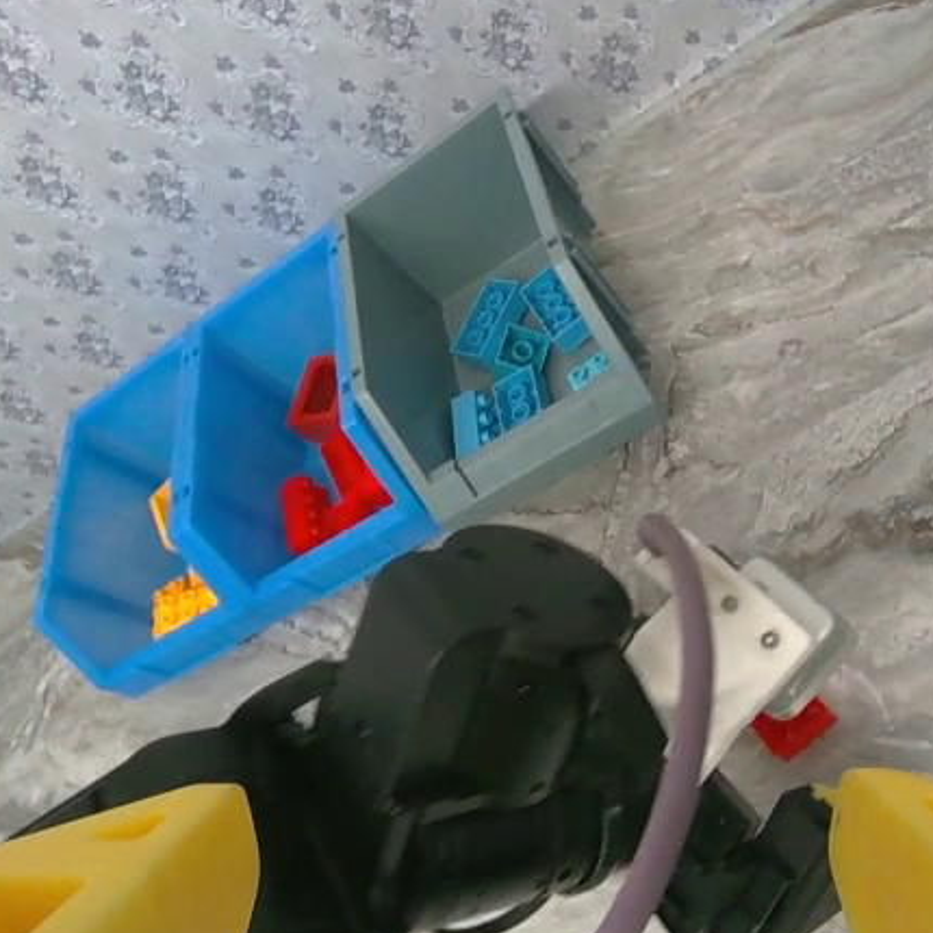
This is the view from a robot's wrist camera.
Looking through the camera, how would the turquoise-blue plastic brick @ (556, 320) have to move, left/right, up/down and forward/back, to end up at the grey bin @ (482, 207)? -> 5.3cm left, 9.3cm up, 4.5cm forward.
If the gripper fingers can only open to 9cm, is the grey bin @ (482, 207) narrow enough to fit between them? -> No.
